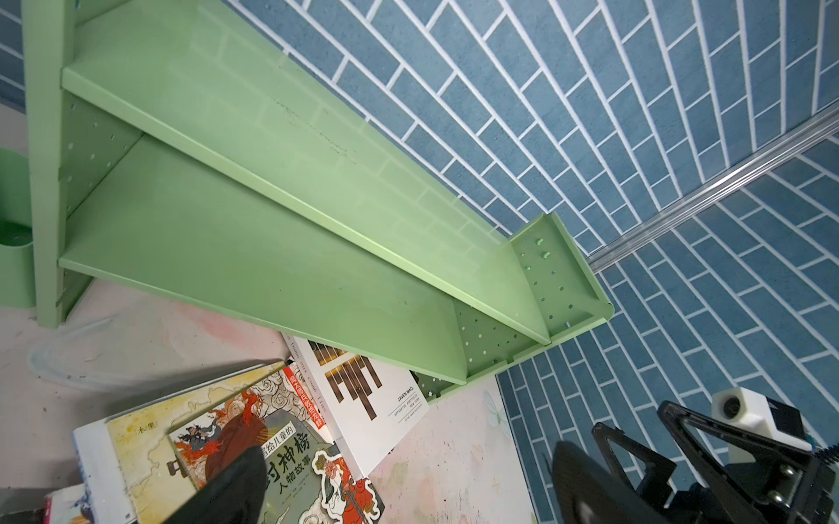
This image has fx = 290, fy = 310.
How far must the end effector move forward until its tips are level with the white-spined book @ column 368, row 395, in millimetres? 268 mm
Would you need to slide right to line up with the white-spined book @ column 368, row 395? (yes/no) No
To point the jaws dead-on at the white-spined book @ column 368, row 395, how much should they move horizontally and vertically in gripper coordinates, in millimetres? Left by 56 mm; down by 250 mm
